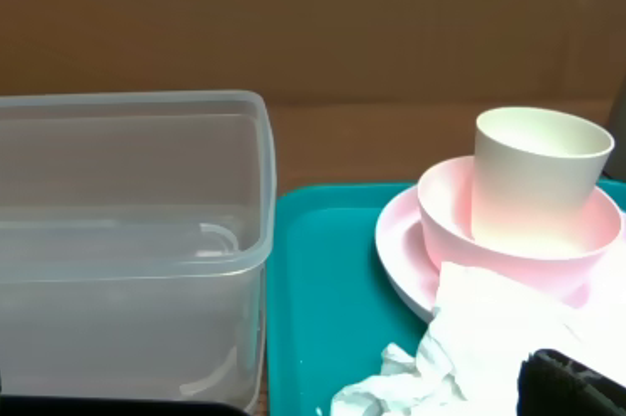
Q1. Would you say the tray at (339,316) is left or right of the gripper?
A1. right

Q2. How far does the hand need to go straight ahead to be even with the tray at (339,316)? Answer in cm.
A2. 18.8 cm

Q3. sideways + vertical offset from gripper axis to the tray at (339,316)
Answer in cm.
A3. 4.7 cm right / 14.8 cm down

